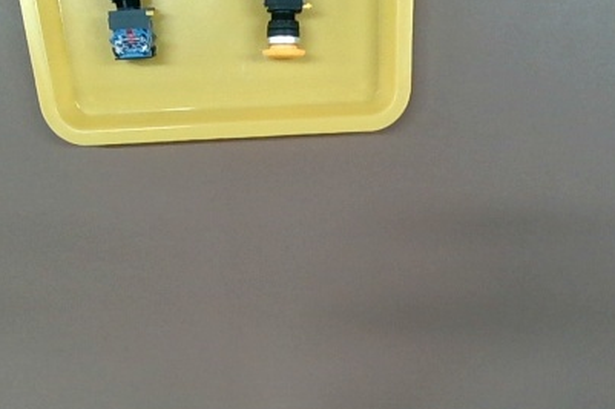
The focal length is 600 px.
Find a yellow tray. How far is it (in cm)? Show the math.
Position in the image: (218, 88)
Edges: (25, 31), (411, 31)
Size in pixels = 411 - 25 = 386 px
Actual size: about 33.5 cm
Depth = focal length * actual size / size in pixels = 600 * 33.5 / 386 = 52.1 cm
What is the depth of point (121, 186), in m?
0.59
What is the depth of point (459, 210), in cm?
60.9
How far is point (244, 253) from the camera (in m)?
0.62
